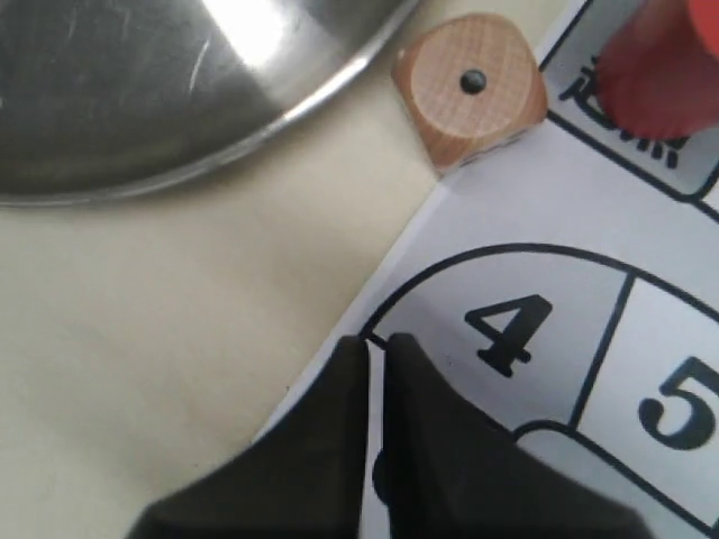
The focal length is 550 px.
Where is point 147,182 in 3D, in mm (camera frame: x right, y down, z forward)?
(-55, -17, 146)

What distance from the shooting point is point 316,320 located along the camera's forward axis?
6.13 inches

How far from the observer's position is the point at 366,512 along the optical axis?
15.3cm

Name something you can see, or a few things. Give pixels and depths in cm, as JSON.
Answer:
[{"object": "die", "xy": [470, 84], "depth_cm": 12.1}]

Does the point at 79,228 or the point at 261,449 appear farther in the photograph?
the point at 79,228

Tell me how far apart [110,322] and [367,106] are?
0.320 feet

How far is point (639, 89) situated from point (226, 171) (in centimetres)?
10.7

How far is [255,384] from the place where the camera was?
158mm

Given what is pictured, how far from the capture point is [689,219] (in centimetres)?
14.3

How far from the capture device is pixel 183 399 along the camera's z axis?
0.160 metres

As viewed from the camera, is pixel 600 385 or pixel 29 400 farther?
pixel 29 400

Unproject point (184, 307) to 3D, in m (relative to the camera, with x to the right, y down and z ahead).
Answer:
(-0.050, 0.017, 0.160)

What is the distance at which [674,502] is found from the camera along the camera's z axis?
0.468 ft

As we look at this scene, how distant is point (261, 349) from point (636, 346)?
0.100 m

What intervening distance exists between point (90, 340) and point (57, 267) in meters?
0.024

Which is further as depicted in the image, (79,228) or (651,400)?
(79,228)

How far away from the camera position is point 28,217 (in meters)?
0.166

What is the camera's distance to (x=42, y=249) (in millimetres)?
166
